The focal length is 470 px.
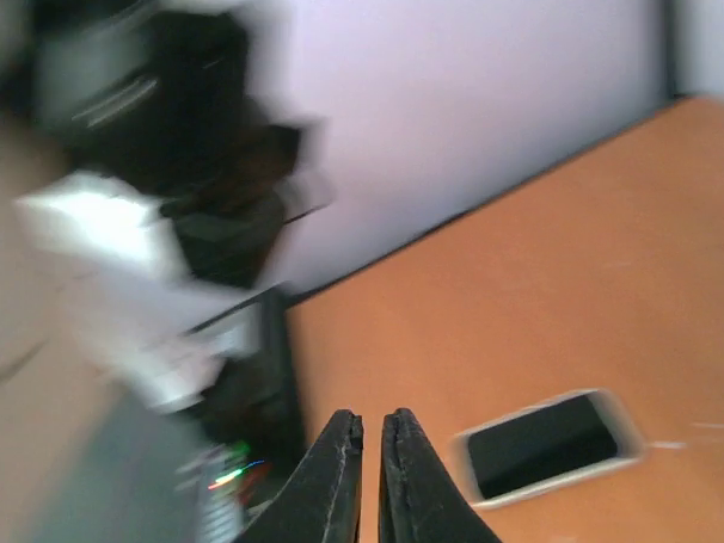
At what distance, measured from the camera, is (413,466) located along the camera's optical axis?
80 mm

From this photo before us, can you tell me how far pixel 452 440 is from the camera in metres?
0.48

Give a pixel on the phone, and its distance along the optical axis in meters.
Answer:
[548,445], 0.427 meters

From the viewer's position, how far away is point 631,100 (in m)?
0.78

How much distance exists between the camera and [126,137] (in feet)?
0.44

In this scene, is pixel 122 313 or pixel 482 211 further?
pixel 482 211

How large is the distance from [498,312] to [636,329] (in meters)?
0.15

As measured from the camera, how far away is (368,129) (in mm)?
706

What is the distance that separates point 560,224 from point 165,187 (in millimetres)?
583

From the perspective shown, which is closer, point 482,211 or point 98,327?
point 98,327

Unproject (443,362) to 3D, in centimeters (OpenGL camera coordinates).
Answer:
(9.7, -10.7, -55.4)

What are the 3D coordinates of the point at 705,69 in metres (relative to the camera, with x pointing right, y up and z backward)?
(0.490, 0.288, -0.651)

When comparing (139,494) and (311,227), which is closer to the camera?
(139,494)

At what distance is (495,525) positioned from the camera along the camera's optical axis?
408 mm

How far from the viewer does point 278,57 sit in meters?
0.62

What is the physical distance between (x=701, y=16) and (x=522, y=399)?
0.57 m

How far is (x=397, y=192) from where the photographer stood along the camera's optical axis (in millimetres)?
778

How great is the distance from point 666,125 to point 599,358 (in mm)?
412
